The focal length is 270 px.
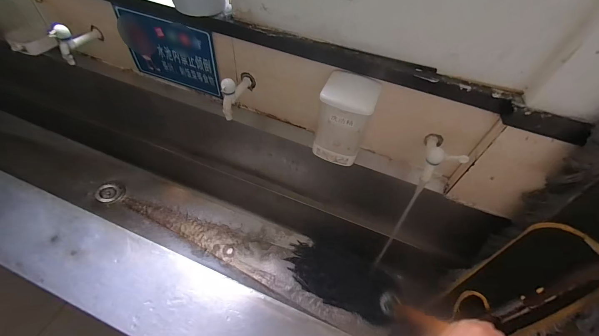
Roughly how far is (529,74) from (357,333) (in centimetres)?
81.1

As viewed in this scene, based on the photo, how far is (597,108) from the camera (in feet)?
1.451

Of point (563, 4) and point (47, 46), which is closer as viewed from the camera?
point (563, 4)

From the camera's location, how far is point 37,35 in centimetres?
86.6

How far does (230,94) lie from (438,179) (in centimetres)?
56.1

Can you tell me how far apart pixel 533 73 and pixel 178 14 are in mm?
742

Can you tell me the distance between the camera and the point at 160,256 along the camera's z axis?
74.3 centimetres

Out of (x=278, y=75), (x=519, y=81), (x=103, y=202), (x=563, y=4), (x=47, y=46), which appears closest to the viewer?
(x=563, y=4)

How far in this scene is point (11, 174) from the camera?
0.930m

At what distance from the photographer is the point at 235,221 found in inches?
41.97

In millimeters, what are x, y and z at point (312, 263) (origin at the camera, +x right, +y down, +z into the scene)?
(46, 337, 952)

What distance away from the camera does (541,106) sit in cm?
49.1

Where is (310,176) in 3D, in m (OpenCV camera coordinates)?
(0.035, 0.027, 0.868)

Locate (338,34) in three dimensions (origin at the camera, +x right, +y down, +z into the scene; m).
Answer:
(0.081, -0.278, 0.561)

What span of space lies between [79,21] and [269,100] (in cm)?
62.9

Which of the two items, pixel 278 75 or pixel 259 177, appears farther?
pixel 259 177

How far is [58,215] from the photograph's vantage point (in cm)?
79.4

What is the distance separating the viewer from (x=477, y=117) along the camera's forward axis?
0.571 metres

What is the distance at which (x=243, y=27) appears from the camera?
0.606m

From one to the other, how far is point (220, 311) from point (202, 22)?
0.694m

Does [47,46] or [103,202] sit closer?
[47,46]

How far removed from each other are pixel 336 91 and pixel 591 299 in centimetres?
59.0

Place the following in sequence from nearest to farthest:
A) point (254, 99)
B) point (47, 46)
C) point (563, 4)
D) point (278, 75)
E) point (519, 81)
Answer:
1. point (563, 4)
2. point (519, 81)
3. point (278, 75)
4. point (254, 99)
5. point (47, 46)
